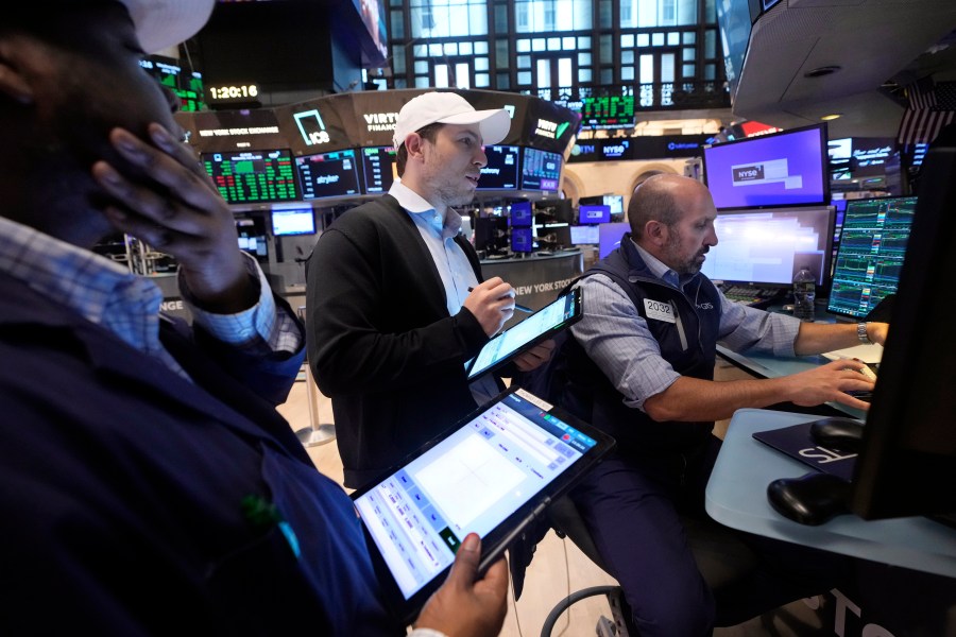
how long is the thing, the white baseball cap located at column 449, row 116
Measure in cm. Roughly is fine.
About 25cm.
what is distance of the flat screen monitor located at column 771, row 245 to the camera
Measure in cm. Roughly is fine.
About 188cm.
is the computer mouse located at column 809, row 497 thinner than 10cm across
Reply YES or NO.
YES.
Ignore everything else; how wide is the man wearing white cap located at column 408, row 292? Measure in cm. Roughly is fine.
About 50cm.
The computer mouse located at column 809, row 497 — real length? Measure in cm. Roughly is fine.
About 10cm.
